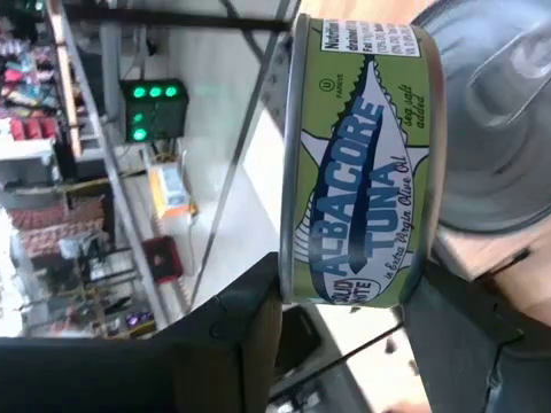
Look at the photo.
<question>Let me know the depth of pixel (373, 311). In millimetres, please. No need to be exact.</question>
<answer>Around 305 millimeters</answer>
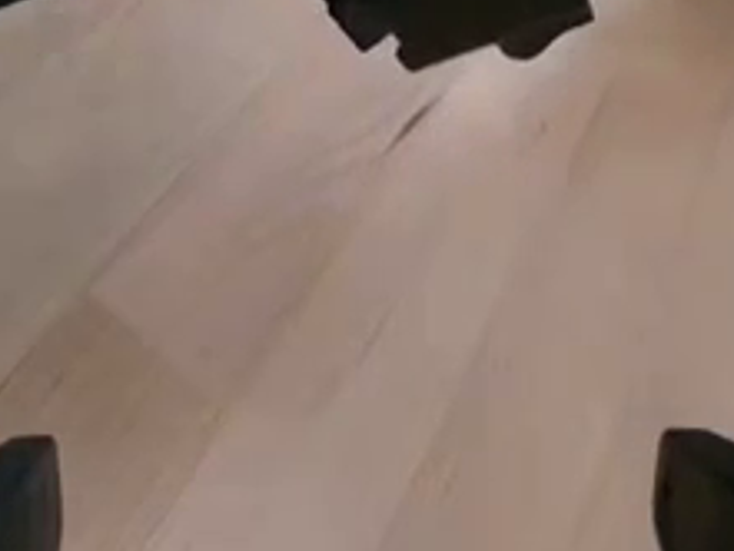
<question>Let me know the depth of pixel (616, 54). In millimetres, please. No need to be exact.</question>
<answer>Around 418 millimeters</answer>
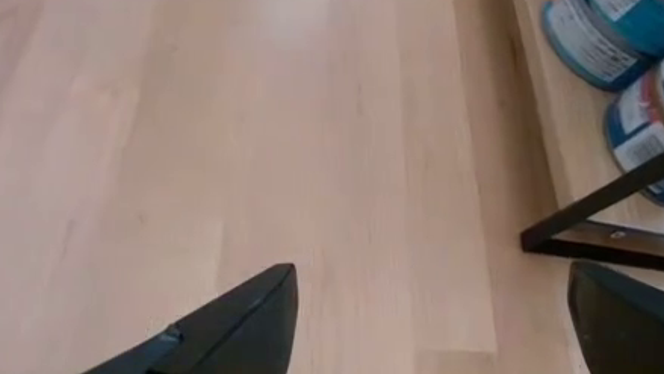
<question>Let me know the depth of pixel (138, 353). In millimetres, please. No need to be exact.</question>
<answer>Around 70 millimeters</answer>
